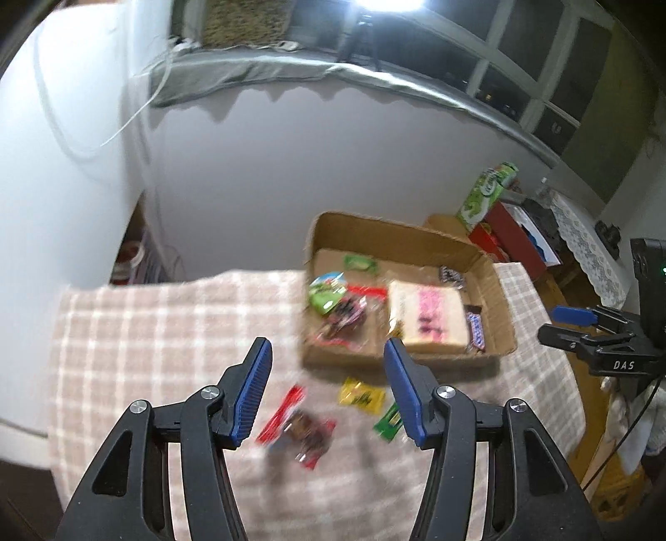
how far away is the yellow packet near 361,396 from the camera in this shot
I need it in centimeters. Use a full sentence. The yellow packet near 361,396 lies at roughly 23.5cm from the camera.
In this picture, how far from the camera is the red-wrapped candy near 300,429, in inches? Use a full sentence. The red-wrapped candy near 300,429 is at a depth of 6.8in.
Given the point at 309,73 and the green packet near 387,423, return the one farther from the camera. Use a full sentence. Of the point at 309,73 and the green packet near 387,423, the more remote from the camera is the point at 309,73.
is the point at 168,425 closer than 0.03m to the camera Nope.
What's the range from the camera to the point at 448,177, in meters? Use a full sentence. The point at 448,177 is at a depth of 0.771m.
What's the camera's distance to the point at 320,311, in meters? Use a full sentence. From where the picture was taken, the point at 320,311 is about 0.270m away.
